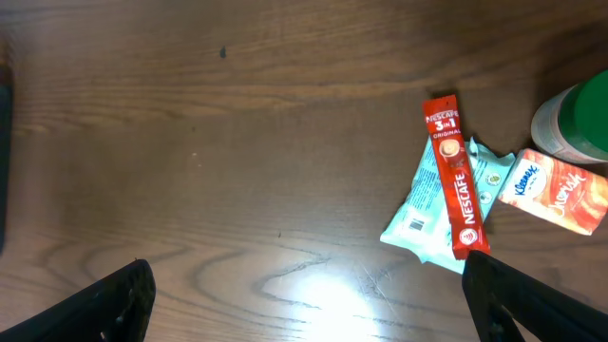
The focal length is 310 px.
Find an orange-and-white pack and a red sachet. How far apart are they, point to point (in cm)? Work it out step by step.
Orange-and-white pack: at (560, 190), depth ≈ 26.7 cm
Red sachet: at (454, 176), depth ≈ 28.8 cm
Gap in the image plane ≈ 8.4 cm
Depth gap = 28.8 - 26.7 = 2.1 cm
Total distance = √(gap in the image plane² + depth gap²) = √(8.4² + 2.1²) = 8.7 cm
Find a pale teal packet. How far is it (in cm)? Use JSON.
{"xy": [428, 223], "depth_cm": 30.2}
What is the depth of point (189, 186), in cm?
42.2
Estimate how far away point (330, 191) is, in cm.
36.0
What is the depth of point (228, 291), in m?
0.397
